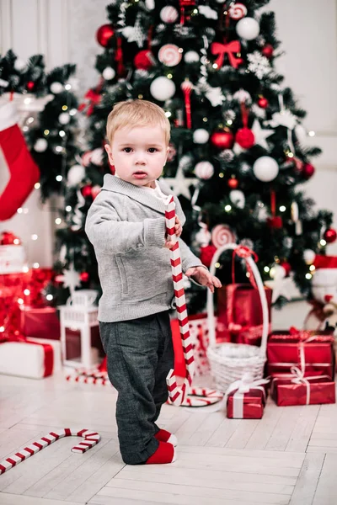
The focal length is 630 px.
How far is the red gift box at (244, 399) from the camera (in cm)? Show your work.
Opposite edges: (246, 375), (246, 419)
Real size ≈ 15.5 cm
Apparent size = 419 - 375 = 44 px
Distance from the camera = focal length × real size / apparent size = 630 × 15.5 / 44 = 221.9 cm
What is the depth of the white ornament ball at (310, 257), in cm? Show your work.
Opposite edges: (309, 249), (309, 265)
Real size ≈ 8.0 cm
Apparent size = 265 - 249 = 16 px
Distance from the camera = focal length × real size / apparent size = 630 × 8.0 / 16 = 315.0 cm
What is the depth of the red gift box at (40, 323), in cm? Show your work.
Opposite edges: (21, 323), (59, 323)
Real size ≈ 20.4 cm
Apparent size = 59 - 21 = 38 px
Distance from the camera = focal length × real size / apparent size = 630 × 20.4 / 38 = 338.2 cm
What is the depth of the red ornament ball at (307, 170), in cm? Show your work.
Opposite edges: (308, 162), (308, 179)
Real size ≈ 8.9 cm
Apparent size = 179 - 162 = 17 px
Distance from the camera = focal length × real size / apparent size = 630 × 8.9 / 17 = 329.8 cm
